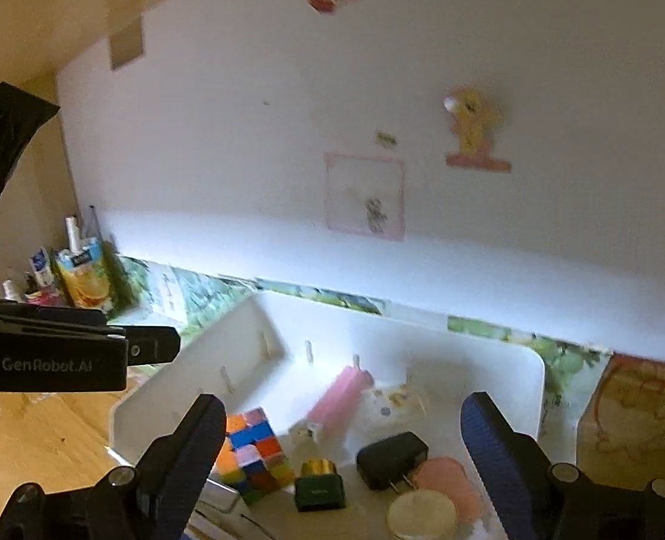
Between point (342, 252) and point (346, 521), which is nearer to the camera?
point (346, 521)

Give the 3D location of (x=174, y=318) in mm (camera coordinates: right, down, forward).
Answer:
(-245, 72, 536)

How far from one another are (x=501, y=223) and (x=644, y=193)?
11.9cm

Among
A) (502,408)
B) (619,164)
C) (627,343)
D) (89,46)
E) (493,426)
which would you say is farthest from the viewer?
(89,46)

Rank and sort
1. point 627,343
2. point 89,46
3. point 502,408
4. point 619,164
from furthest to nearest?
point 89,46 > point 502,408 > point 627,343 > point 619,164

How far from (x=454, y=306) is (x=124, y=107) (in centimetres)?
46.4

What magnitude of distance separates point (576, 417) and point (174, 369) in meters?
0.395

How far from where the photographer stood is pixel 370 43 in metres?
0.248

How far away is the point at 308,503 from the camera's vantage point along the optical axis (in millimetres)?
232

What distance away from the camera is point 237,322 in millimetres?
393

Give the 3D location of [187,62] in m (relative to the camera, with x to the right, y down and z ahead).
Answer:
(-0.155, -0.223, 0.330)

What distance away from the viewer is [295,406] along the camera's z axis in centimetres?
36.7

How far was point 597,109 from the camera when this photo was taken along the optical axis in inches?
7.48

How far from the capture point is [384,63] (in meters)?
0.251

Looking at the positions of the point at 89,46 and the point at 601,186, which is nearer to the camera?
the point at 601,186

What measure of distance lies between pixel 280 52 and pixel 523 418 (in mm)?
372

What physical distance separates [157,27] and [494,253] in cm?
42.7

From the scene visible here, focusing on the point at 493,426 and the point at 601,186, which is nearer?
the point at 493,426

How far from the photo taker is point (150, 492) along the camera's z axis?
6.3 centimetres

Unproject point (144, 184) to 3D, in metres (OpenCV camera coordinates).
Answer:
(-0.252, -0.118, 0.443)

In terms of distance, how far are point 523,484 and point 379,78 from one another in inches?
10.86

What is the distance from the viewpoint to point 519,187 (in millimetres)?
244

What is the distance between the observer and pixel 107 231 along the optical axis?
540mm
